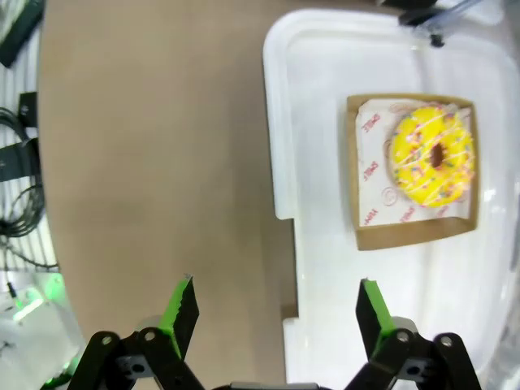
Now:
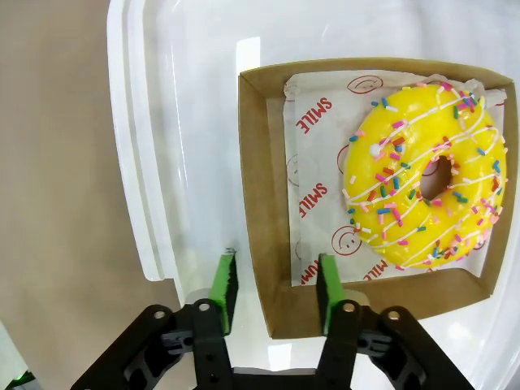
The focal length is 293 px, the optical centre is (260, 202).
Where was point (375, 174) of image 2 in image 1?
[409, 149]
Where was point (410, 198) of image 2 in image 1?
[426, 162]
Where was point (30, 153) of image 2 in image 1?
[164, 135]
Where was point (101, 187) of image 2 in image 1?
[232, 162]
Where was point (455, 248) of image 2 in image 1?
[451, 191]
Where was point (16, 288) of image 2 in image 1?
[110, 259]
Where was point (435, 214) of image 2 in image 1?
[439, 172]
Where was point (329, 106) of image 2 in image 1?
[379, 118]
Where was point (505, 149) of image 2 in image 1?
[471, 139]
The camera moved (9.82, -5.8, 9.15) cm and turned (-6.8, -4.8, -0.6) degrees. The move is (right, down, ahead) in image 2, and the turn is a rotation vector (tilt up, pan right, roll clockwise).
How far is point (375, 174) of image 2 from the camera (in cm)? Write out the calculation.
Same point in image 1: (409, 149)
Lens distortion: too large to triangulate
Depth ≈ 12.1 cm
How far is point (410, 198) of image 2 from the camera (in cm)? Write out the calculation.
Same point in image 1: (426, 162)
Lens distortion: too large to triangulate
Depth ≈ 12.0 cm
